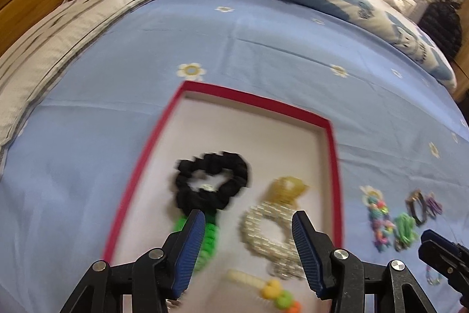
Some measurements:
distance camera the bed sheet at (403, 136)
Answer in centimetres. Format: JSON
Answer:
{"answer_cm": 34.4}
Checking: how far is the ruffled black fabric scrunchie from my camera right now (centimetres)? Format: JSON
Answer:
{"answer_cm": 17.3}
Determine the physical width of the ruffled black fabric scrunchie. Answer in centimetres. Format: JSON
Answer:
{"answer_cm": 6.9}
